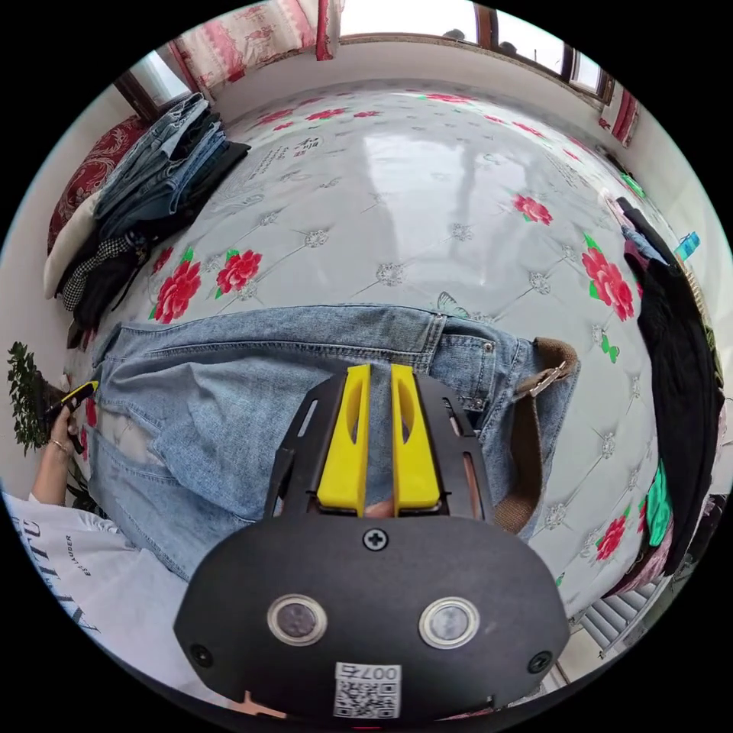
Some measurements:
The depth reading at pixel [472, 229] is twenty-six centimetres.
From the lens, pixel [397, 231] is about twenty-seven centimetres away.
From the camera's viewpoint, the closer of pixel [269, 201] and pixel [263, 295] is pixel [263, 295].
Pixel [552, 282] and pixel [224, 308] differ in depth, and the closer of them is pixel [552, 282].
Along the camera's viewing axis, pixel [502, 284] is twenty-four centimetres out.
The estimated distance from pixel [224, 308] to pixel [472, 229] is forty centimetres.
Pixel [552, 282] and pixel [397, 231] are twenty-four centimetres apart.
